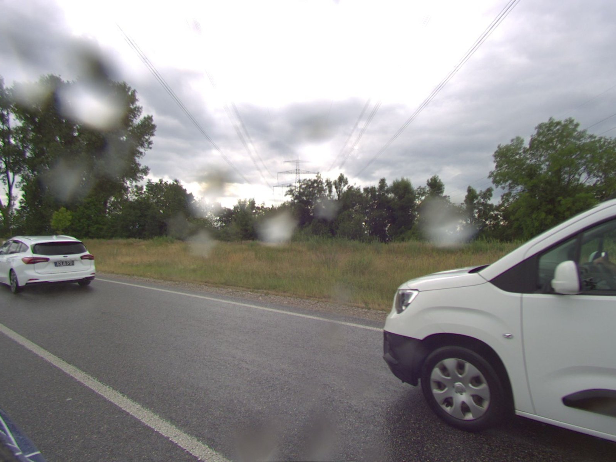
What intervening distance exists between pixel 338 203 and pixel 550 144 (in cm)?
2543

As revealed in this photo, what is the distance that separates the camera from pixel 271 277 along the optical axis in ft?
43.8

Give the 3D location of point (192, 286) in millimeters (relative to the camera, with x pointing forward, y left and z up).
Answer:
(10966, 3311, -1534)

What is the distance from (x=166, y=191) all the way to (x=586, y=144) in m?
53.8

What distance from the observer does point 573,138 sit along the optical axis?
36637 millimetres

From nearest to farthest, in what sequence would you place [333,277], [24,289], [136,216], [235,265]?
[24,289] → [333,277] → [235,265] → [136,216]

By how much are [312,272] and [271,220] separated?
46948 millimetres

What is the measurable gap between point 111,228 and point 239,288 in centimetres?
6094

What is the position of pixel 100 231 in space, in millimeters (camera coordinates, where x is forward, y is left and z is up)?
(66080, 35837, -92)

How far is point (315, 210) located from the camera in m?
52.7

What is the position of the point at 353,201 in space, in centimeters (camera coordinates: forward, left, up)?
(5447, -635, 400)

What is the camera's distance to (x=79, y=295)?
356 inches

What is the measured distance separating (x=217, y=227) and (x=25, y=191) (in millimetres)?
37261

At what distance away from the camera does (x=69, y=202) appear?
6398cm

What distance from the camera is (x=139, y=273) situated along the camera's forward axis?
15.3m

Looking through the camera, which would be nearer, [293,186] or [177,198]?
[293,186]

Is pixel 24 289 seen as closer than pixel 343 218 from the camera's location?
Yes

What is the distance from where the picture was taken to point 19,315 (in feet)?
23.6

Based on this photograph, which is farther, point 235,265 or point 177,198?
point 177,198

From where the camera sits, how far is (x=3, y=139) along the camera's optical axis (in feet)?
243

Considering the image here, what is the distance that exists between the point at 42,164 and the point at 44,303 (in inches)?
3181

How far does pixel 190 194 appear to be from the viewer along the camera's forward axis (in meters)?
76.3

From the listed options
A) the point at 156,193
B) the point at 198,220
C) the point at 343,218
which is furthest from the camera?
the point at 156,193
